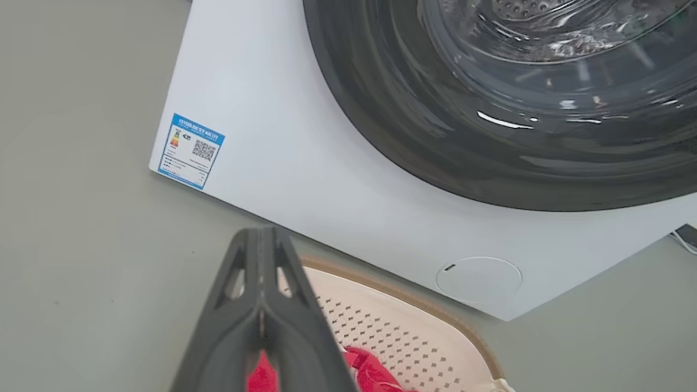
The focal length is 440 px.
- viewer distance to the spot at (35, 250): 0.441 meters
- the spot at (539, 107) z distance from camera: 0.484 meters
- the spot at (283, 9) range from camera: 0.427 meters
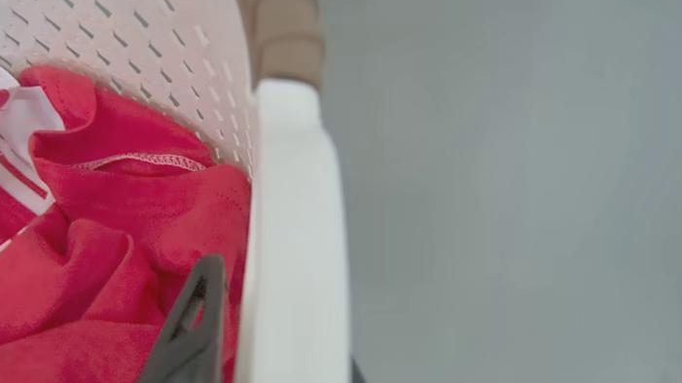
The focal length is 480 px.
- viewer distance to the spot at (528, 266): 0.185 meters
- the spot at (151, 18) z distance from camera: 0.127 meters
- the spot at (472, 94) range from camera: 0.190 meters
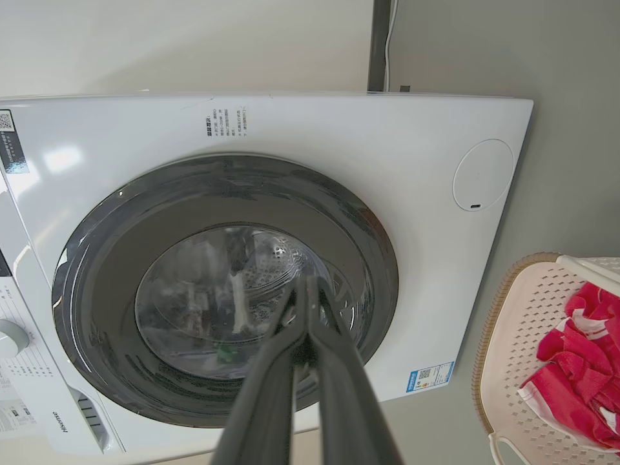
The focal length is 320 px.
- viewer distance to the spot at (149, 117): 0.372 meters
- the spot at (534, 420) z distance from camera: 0.398 meters
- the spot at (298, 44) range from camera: 0.652 meters
